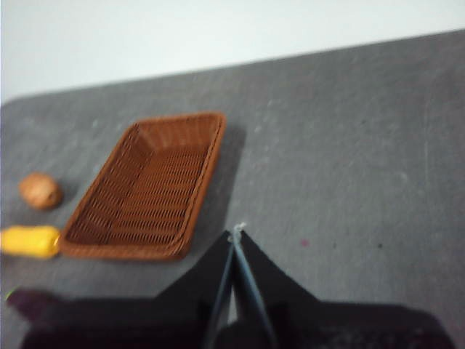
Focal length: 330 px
The camera is separated from the basket seen at x=149, y=189 by 554 millimeters.
A gripper closing on the potato seen at x=40, y=190 needs an opening of about 72 millimeters.
From the viewpoint of this photo, the potato seen at x=40, y=190 is 557 millimeters away.
The straight-line distance between the potato seen at x=40, y=190 and the basket seen at x=149, y=189 is 185 millimeters.
